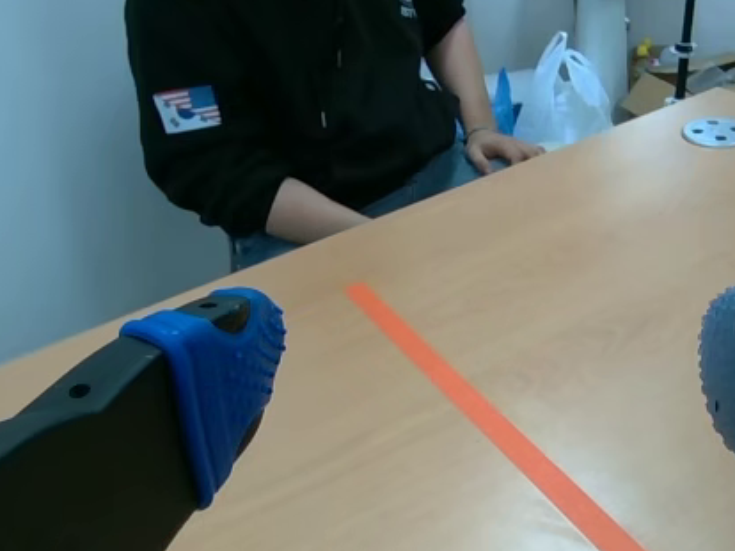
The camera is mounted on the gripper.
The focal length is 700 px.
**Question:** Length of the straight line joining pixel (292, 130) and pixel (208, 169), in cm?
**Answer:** 12.4

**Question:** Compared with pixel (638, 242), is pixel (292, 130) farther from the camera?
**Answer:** Yes.

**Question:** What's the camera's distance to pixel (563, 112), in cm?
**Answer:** 213.9

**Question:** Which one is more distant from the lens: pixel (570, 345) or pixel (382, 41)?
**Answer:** pixel (382, 41)

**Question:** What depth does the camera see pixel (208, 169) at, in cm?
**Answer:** 90.2

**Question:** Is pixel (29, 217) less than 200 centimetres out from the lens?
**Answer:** Yes.

